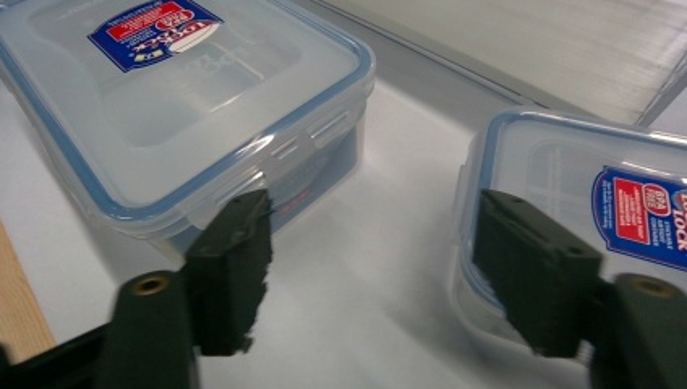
> Which is nearer in depth, the smaller box seen at (584, 177) or the spot at (21, 29)? Don't guess: give NOT_FOUND if it isn't shown.
That's the smaller box seen at (584, 177).
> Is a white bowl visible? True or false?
false
